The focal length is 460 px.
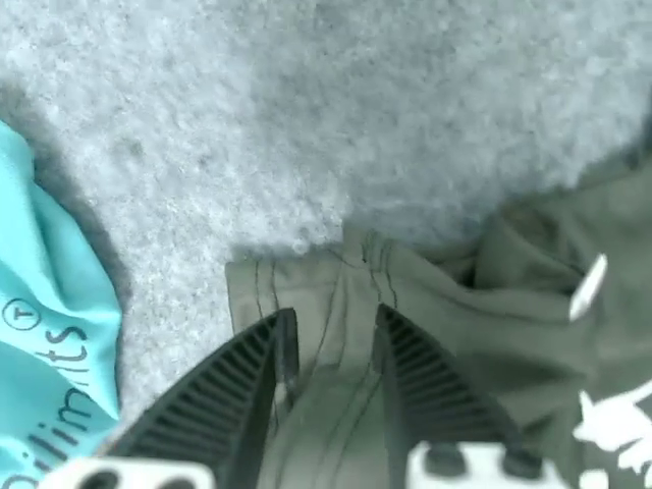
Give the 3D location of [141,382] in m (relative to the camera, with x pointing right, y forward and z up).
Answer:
(-0.076, 0.202, -0.062)

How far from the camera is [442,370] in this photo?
0.10m

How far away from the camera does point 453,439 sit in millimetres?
82

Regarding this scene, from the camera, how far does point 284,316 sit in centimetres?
12.5

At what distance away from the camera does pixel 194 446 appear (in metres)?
0.08

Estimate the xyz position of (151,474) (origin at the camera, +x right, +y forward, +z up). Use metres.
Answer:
(-0.026, 0.072, -0.036)

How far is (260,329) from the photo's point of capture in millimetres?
121

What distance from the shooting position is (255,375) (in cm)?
10.4

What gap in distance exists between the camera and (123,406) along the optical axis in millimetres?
207

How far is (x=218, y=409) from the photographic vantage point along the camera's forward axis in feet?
0.31

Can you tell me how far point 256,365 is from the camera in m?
0.11

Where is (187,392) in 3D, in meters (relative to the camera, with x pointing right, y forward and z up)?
(-0.027, 0.097, -0.032)
